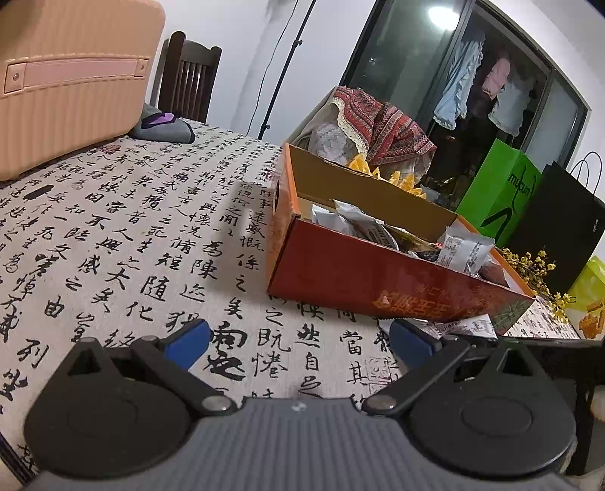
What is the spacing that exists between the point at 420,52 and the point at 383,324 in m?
2.16

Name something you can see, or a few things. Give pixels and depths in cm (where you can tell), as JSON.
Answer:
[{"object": "calligraphy-print cloth", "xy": [151, 234], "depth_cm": 22.1}, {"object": "pink suitcase", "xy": [71, 83]}]

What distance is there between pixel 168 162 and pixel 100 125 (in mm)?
122

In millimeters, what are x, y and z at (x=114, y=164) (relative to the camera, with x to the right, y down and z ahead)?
(-241, -113, 296)

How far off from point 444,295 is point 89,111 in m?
0.46

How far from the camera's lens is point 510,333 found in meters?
0.31

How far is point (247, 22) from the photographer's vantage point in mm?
1052

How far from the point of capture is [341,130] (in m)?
1.07

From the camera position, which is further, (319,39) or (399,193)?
(319,39)

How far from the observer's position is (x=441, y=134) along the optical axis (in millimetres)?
2507

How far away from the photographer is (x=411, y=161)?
119.4 cm

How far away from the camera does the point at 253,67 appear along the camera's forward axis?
148.3cm

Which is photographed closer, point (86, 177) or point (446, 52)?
point (86, 177)

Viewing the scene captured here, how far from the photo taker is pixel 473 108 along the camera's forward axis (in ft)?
7.52

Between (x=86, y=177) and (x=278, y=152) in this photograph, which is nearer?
(x=86, y=177)

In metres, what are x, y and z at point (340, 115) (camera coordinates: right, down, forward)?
(0.167, -0.567, 1.067)

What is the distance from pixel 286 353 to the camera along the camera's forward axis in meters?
0.18

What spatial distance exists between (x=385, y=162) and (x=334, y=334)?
1.07 m
